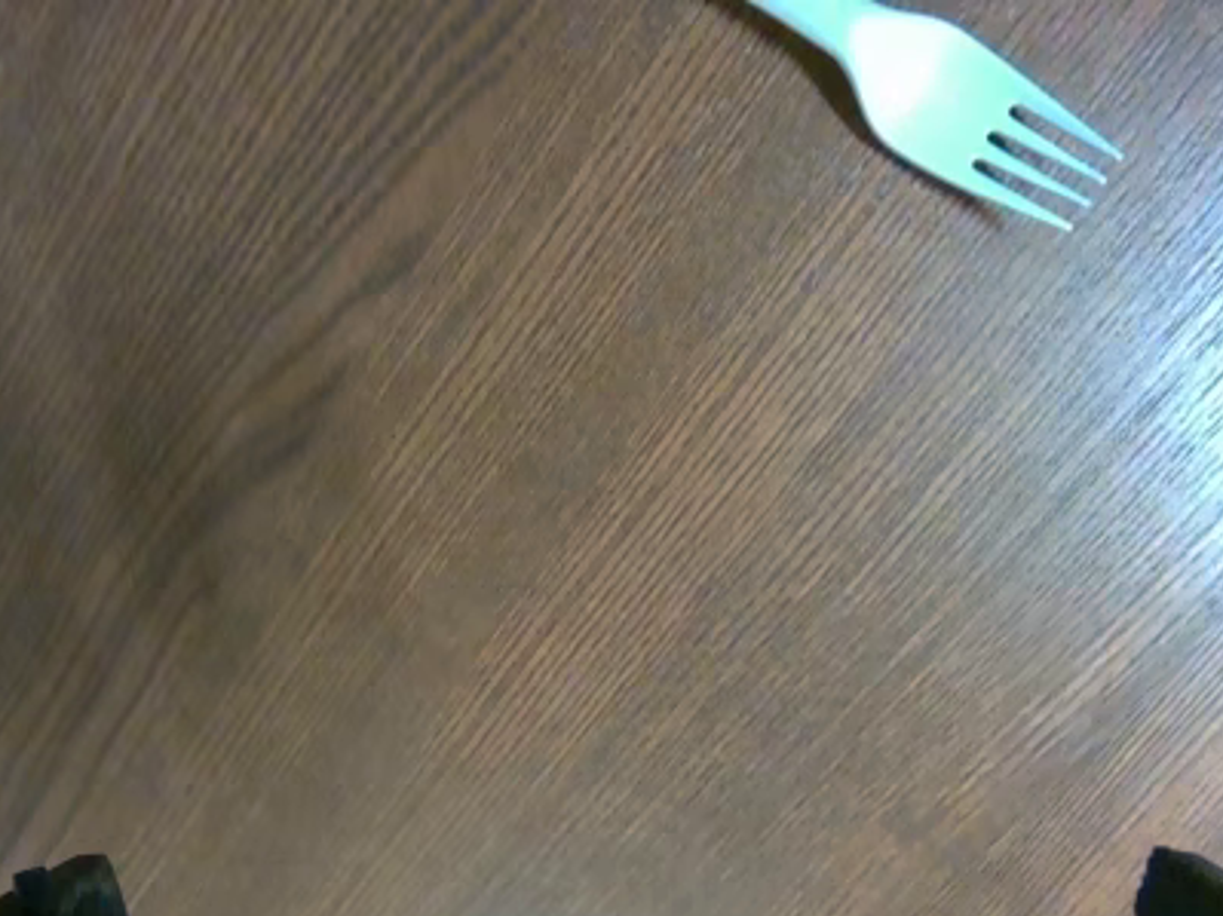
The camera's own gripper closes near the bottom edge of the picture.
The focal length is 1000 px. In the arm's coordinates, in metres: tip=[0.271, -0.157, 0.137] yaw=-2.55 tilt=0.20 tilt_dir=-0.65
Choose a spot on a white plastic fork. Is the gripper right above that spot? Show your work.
White plastic fork: pixel (939, 90)
Where the gripper would land: (649, 548)
Error right in the picture: about 0.058 m
Error up in the picture: about 0.099 m
Picture right, in the arm's axes = (cos(yaw), sin(yaw)) = (cos(-2.55), sin(-2.55)) = (-0.830, -0.558)
Picture up, in the arm's axes = (-sin(yaw), cos(yaw)) = (0.558, -0.830)
Move = error right * picture right + error up * picture up = 0.058 * (-0.830, -0.558) + 0.099 * (0.558, -0.830) = (0.007, -0.115) m
New position = tip + move = (0.271, -0.157) + (0.007, -0.115) = (0.278, -0.272) m
Distance to move = sqrt(0.007^2 + (-0.115)^2) = 0.115 m
Lined up (within 0.02 m)? 0.115 >= 0.02, so no
